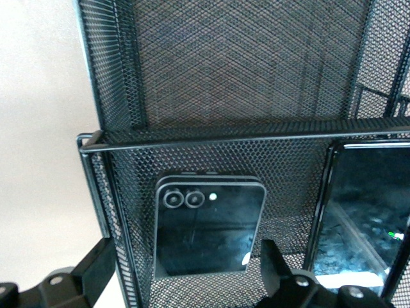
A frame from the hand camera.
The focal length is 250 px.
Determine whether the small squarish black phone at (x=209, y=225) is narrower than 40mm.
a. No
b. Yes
a
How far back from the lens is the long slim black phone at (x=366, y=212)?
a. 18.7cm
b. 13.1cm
a
